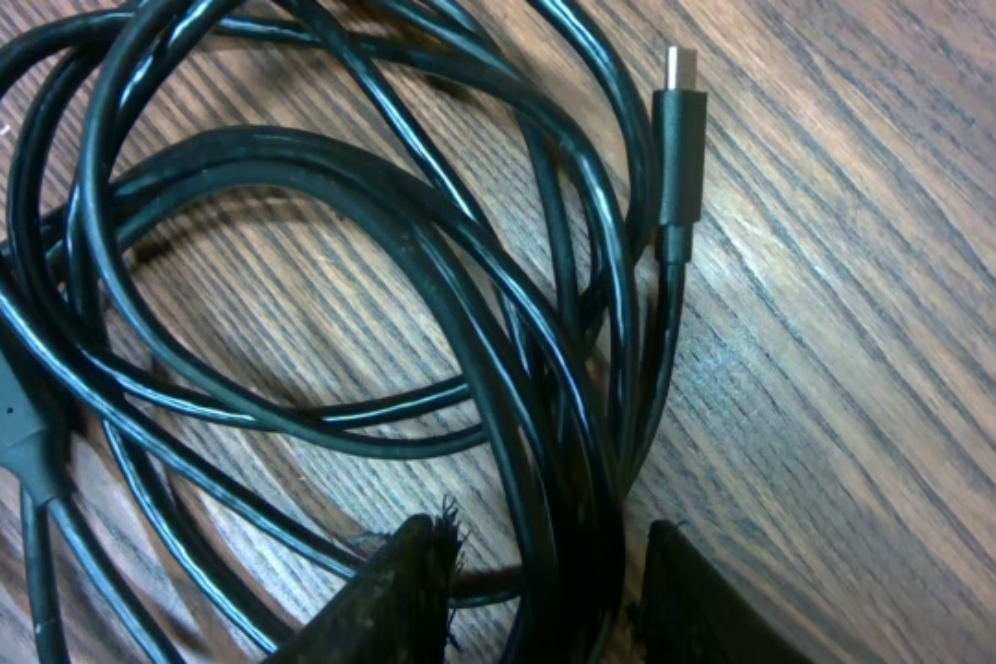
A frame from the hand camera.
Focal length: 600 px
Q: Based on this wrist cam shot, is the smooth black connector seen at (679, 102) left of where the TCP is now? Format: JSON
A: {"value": false}
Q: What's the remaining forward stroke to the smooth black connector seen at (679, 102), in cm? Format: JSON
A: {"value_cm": 4.0}
